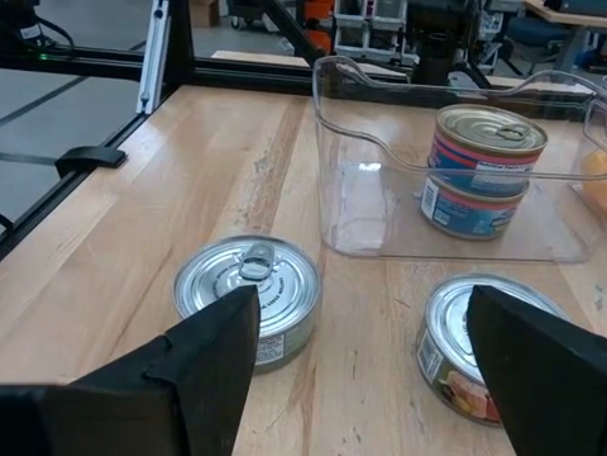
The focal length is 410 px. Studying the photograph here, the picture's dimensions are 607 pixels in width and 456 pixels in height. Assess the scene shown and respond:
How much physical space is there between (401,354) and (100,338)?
195 mm

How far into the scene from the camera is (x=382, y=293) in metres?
0.317

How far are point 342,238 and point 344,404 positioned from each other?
0.147m

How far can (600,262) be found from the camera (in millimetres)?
347

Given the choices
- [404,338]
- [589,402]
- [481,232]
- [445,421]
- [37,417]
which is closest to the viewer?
[37,417]

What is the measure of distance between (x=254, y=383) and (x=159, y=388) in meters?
0.205

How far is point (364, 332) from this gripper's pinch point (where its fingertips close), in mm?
185

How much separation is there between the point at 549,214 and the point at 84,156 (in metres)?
0.456

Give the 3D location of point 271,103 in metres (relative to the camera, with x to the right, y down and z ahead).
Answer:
(-0.049, -0.193, 0.642)

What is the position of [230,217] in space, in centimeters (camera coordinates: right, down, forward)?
(-6.6, -1.0, 38.1)

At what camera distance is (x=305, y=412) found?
0.771 feet

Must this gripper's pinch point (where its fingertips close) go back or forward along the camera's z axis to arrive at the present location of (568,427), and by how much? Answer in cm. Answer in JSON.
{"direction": "back", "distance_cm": 4.2}

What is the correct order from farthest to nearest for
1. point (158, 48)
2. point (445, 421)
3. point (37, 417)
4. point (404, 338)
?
point (158, 48) > point (404, 338) > point (445, 421) > point (37, 417)

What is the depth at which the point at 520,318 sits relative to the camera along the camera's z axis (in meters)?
0.080

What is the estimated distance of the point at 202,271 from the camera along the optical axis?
0.848ft

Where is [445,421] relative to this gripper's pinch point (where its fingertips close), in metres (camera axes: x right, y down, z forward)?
(0.065, 0.090, 0.119)

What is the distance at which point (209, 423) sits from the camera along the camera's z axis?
7.3 centimetres

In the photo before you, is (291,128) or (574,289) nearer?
(574,289)

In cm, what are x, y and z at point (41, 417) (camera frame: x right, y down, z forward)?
(-2.3, 1.7, 3.7)

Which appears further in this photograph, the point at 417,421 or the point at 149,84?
the point at 149,84

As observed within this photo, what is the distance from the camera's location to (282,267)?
0.893 ft

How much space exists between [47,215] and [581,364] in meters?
0.419

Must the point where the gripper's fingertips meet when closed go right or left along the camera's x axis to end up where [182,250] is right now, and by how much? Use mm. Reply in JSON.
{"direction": "left", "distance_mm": 114}

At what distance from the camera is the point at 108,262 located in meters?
0.326

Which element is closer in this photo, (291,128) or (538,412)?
(538,412)

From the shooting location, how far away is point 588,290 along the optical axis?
1.040 feet

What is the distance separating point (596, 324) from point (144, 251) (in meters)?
0.350
